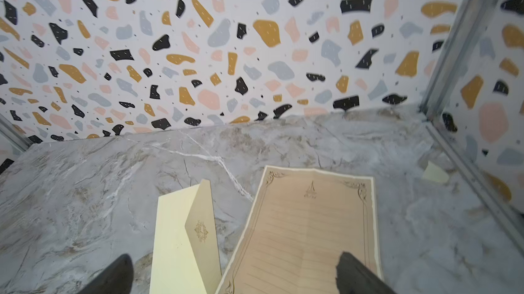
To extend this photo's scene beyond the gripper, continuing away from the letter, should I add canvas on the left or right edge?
left

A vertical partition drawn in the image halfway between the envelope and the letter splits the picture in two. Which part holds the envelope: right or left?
left

